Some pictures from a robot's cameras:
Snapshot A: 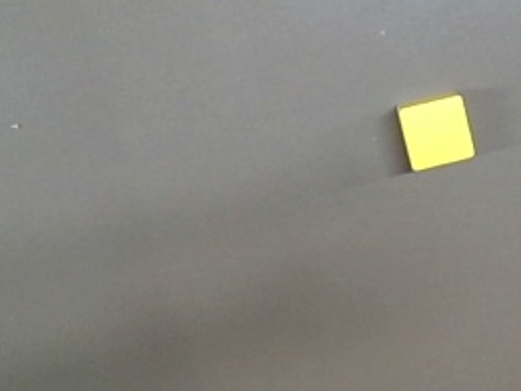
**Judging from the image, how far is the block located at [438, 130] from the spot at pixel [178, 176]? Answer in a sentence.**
A string stretched from the block located at [438, 130] to the spot at pixel [178, 176] would measure 8.8 inches.

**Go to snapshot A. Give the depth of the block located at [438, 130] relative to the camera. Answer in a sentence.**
The camera sees the block located at [438, 130] at a depth of 23.3 inches.

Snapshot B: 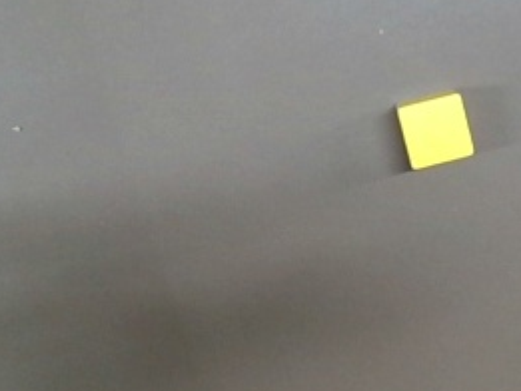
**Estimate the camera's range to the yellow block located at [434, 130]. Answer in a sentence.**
In this image, the depth of the yellow block located at [434, 130] is roughly 23.3 inches.

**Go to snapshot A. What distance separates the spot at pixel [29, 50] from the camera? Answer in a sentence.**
The camera is separated from the spot at pixel [29, 50] by 26.2 inches.

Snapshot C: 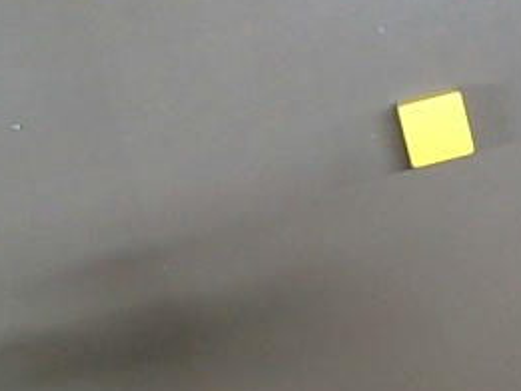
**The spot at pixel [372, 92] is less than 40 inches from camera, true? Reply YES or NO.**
YES.

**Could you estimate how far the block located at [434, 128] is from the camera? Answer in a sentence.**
The distance between the camera and the block located at [434, 128] comes out to 23.3 inches.

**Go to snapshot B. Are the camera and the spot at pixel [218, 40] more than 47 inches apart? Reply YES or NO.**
NO.

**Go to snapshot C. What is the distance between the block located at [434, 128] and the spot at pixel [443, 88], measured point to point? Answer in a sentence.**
Taking depth into account, the block located at [434, 128] and the spot at pixel [443, 88] are 2.0 inches apart.

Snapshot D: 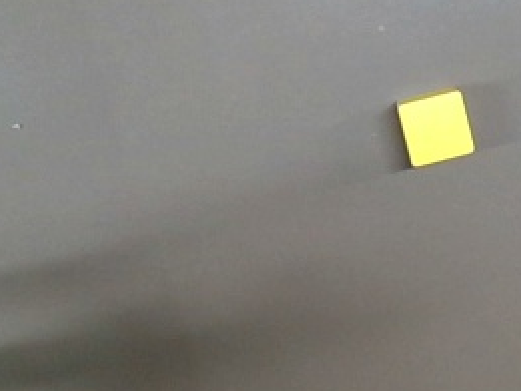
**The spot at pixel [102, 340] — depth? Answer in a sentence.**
Relative to the camera, the spot at pixel [102, 340] sits at a depth of 28.1 inches.

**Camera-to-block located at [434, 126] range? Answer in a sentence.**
The camera depth at the block located at [434, 126] is 23.3 inches.

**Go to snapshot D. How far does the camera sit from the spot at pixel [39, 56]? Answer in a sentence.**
The distance between the lens and the spot at pixel [39, 56] is 26.3 inches.

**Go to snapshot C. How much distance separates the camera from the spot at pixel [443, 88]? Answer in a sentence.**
Relative to the camera, the spot at pixel [443, 88] sits at a depth of 24.5 inches.

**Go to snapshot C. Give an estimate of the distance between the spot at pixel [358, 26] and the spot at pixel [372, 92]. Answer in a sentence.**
The vector from the spot at pixel [358, 26] to the spot at pixel [372, 92] has a length of 2.2 inches.

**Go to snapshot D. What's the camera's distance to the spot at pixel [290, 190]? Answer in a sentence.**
The spot at pixel [290, 190] is at a depth of 26.0 inches.

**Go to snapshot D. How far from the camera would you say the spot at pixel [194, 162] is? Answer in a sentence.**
In camera coordinates, the spot at pixel [194, 162] has a depth of 26.3 inches.

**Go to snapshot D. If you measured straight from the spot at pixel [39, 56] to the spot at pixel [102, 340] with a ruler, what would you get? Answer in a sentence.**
The real-world distance between the spot at pixel [39, 56] and the spot at pixel [102, 340] is approximately 9.9 inches.

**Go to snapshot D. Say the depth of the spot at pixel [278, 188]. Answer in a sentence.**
Along the camera's viewing axis, the spot at pixel [278, 188] is 26.0 inches out.

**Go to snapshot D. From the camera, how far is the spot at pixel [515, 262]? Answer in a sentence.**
In camera coordinates, the spot at pixel [515, 262] has a depth of 25.3 inches.

